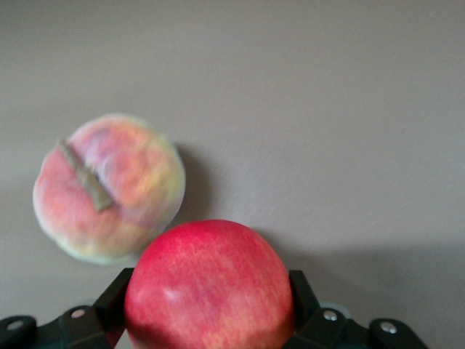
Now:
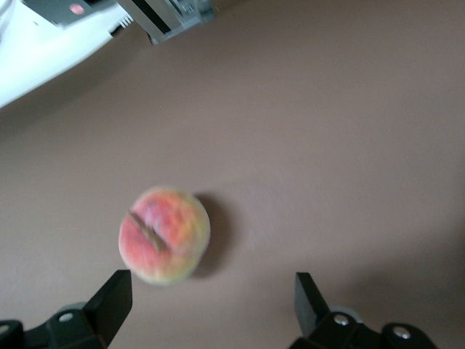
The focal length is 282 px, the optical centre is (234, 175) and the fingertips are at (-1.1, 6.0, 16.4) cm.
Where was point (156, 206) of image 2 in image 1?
[108, 139]
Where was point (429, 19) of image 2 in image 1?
out of view
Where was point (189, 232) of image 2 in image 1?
[156, 187]
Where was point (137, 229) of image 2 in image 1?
[70, 169]
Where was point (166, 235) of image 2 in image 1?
[117, 185]
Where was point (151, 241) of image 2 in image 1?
[89, 191]
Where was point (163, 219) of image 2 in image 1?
[115, 160]
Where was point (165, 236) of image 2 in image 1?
[114, 187]
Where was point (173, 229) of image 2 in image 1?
[130, 177]
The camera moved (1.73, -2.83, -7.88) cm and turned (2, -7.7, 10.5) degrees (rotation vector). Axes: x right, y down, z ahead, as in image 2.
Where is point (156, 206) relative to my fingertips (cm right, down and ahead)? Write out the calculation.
Match in image 1: (108, 139)
Lens distortion: small
Corrected for the turn = (108, 139) rotated by (-2, 7.7, -10.5) degrees = (148, 169)
Parallax in y = 169 − 206 = -37 px
Pixels from centre = 169 − 175 = -6 px
Depth = (focal length × move down − pixels from centre × move ahead) / parallax = (282 × (-2.83) − (-6) × (-7.88)) / (-37) = (-798.06 − 47.28) / (-37) = -845.34 / (-37) = 22.8 cm
Right of the camera = (x − centre x) × depth / focal length = (156 − 234) × 22.8 / 282 = -6.3 cm
Down from the camera = (y − centre y) × depth / focal length = (206 − 175) × 22.8 / 282 = 2.5 cm
From the fingertips = (right, down, depth) − fingertips = (-6.3, 2.5, 22.8) − (-1.1, 6.0, 16.4) = (-5.2, -3.5, 6.4) cm
If I closed now, would that point be between the fingertips? no
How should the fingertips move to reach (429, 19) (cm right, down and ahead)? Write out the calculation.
Match in image 1: out of view, so can't triangulate
Estimated depth ≈ 23.5 cm
Right of the camera ≈ 16.4 cm
Down from the camera ≈ -13.1 cm
From the fingertips = (right, down, depth) − fingertips = (16.4, -13.1, 23.5) − (-1.1, 6.0, 16.4) = (17.5, -19.1, 7.1) cm
If I closed now, would that point be between the fingertips? no
